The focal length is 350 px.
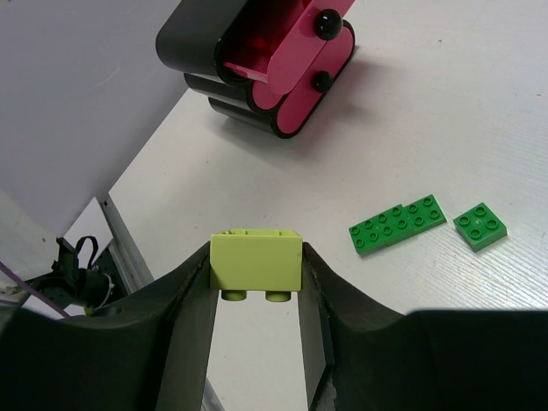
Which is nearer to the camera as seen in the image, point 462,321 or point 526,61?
point 462,321

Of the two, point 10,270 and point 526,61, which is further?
point 10,270

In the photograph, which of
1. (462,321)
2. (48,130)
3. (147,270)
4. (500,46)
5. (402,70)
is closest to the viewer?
(462,321)

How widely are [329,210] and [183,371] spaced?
0.365 metres

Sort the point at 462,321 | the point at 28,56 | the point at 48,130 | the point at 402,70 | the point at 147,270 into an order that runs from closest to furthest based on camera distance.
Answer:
the point at 462,321, the point at 402,70, the point at 147,270, the point at 28,56, the point at 48,130

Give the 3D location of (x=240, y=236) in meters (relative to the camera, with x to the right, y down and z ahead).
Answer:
(-0.012, 0.011, 0.123)

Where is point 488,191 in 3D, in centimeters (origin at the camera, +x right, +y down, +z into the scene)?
(21.3, -1.3, 33.8)

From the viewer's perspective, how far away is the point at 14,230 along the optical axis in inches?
17.74

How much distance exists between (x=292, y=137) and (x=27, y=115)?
0.556 m

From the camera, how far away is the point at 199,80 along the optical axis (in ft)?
1.768

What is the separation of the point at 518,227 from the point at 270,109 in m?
0.320

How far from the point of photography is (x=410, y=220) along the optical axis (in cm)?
35.6

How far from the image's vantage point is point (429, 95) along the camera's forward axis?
425mm

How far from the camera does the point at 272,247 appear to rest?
12.2 centimetres

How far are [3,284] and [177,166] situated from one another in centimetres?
51.5

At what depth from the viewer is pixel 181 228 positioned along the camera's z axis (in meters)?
0.593

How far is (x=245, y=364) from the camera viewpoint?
0.408m

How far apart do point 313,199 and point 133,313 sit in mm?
395

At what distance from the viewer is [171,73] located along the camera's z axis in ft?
2.653

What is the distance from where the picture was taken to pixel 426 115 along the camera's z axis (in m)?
0.416

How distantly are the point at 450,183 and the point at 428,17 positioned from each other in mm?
269

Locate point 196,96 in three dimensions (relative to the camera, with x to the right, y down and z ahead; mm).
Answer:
(-173, -243, 768)

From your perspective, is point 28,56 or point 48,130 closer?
point 28,56
